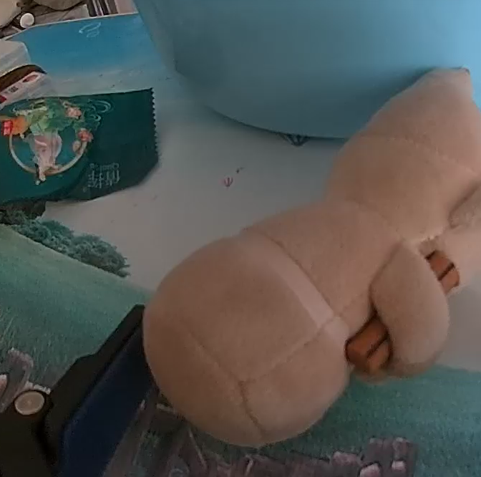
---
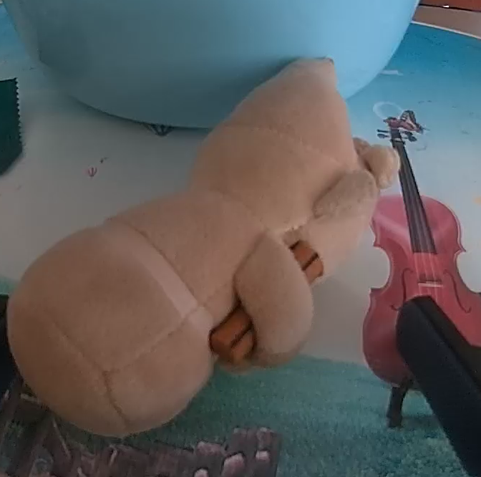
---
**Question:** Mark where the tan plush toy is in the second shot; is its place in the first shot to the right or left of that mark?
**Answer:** right

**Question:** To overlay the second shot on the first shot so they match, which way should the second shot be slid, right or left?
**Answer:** right

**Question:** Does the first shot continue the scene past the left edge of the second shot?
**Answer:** yes

